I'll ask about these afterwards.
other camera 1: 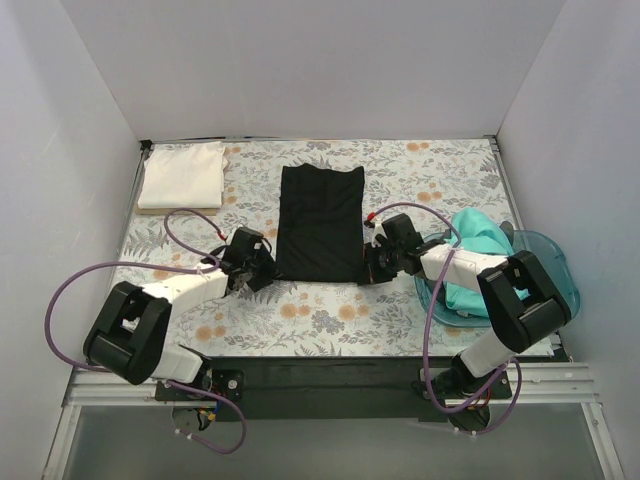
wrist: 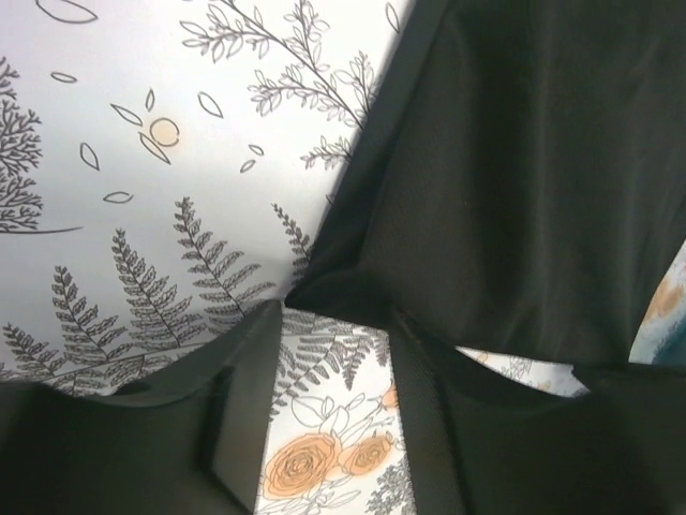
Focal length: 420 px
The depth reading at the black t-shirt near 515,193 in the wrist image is 16.7 centimetres.
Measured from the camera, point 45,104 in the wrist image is 9.6 centimetres away.
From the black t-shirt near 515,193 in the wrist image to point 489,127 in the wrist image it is 3.0 centimetres.
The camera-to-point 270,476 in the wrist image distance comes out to 19.0 centimetres.
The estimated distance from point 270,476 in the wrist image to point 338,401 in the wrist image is 4.6 centimetres.
